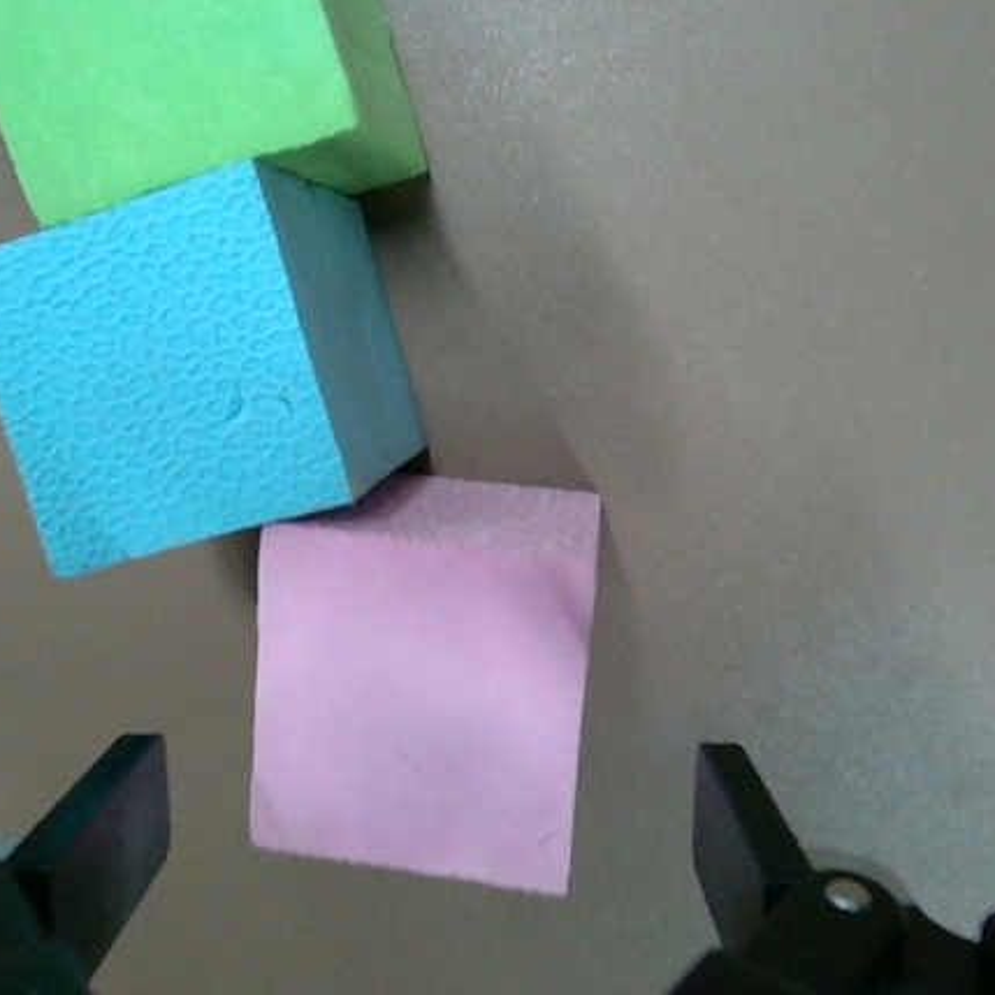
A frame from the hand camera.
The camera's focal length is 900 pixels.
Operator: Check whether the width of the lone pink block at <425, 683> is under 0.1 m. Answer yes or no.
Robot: yes
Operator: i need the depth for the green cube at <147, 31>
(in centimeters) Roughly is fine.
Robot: ~14 cm
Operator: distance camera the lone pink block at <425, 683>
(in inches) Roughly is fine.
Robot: ~6 in
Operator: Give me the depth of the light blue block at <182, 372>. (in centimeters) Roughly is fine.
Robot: ~15 cm
